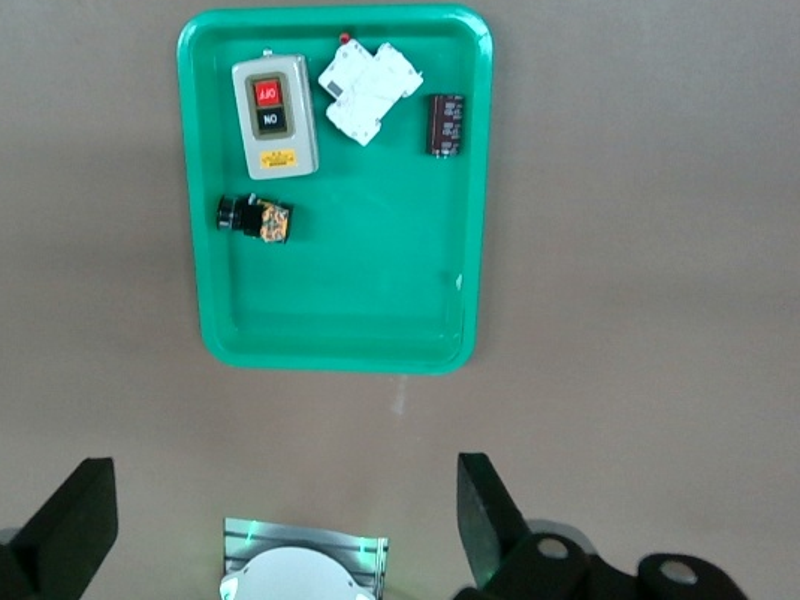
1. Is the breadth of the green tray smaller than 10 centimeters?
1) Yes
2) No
2
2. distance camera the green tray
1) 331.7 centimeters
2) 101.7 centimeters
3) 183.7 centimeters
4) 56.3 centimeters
4
